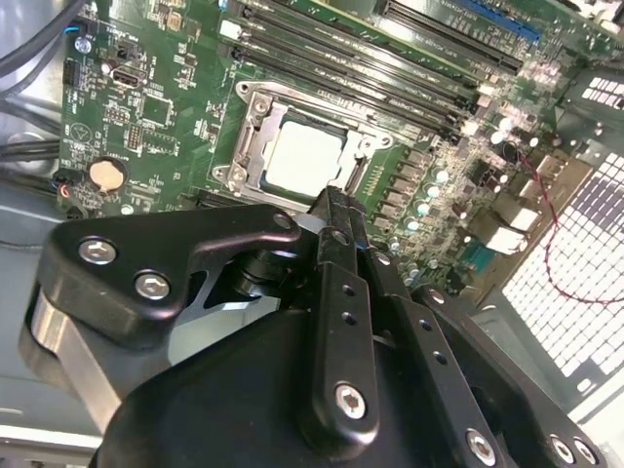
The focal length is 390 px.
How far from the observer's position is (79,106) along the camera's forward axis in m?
0.224

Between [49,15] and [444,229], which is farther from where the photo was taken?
[444,229]

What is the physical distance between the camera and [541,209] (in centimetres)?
26.0

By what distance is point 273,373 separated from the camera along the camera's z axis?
0.069 metres

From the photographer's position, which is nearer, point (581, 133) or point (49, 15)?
point (49, 15)

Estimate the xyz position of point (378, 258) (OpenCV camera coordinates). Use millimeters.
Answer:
(22, 8, 124)

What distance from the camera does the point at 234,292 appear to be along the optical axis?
0.347ft

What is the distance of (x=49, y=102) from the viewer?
235 mm

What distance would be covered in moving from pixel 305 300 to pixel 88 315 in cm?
4.7

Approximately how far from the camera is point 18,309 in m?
0.189

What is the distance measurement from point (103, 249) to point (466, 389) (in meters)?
0.076

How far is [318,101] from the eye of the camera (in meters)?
0.231

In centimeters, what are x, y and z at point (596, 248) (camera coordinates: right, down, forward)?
(16.4, 0.9, 21.9)

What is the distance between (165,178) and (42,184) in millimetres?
90

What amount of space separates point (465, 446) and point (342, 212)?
9.2 centimetres

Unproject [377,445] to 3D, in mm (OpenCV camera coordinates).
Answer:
(11, 36, 64)

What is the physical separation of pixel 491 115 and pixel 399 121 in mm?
60

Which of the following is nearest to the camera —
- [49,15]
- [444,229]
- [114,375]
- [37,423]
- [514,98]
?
[114,375]

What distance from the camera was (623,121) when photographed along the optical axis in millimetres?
205

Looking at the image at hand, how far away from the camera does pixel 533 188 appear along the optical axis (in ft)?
0.852

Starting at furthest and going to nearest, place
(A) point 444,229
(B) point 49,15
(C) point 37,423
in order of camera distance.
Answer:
(A) point 444,229 → (B) point 49,15 → (C) point 37,423

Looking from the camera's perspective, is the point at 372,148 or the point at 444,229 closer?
the point at 372,148

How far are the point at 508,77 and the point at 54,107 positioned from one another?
0.919 ft
